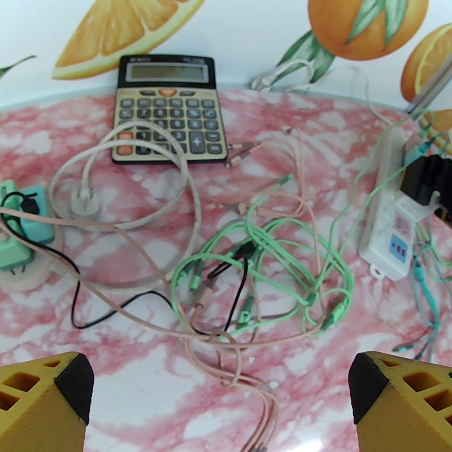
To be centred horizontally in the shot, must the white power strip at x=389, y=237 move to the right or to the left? Left
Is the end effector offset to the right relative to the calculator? Yes
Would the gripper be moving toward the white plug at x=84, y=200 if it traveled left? Yes
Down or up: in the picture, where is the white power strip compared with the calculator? Down
